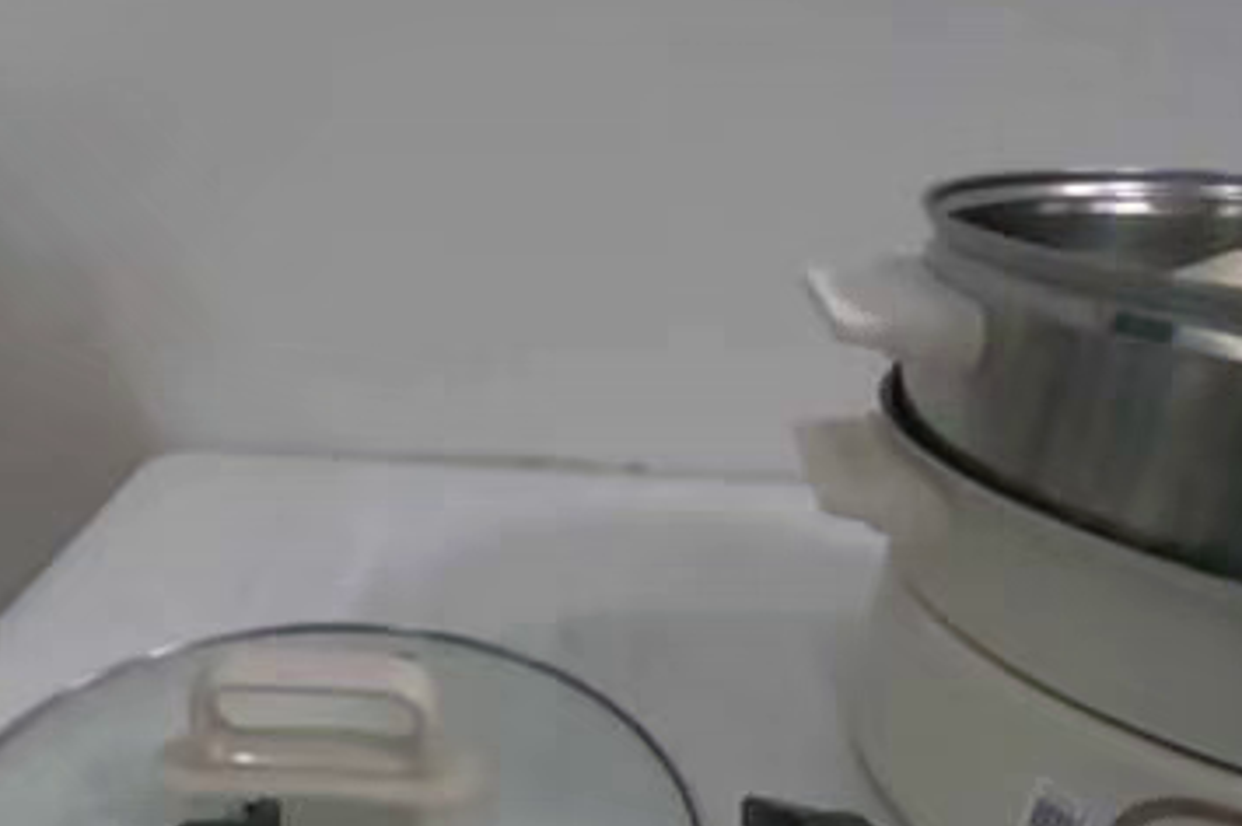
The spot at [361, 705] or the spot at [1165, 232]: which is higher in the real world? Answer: The spot at [1165, 232]
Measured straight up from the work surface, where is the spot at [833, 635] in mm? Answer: 0 mm
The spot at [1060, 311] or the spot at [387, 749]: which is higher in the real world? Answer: The spot at [1060, 311]
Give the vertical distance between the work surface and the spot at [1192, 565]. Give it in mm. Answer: 152 mm
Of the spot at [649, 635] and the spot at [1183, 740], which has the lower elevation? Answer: The spot at [649, 635]
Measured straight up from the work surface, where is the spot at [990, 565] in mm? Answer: 126 mm
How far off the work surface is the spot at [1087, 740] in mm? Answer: 86 mm
